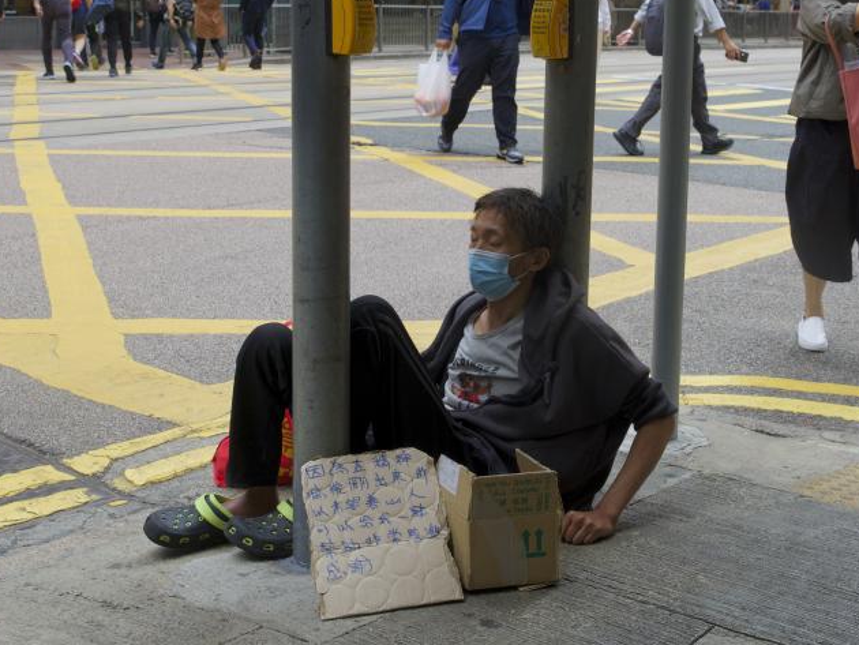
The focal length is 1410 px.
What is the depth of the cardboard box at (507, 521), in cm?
310.2
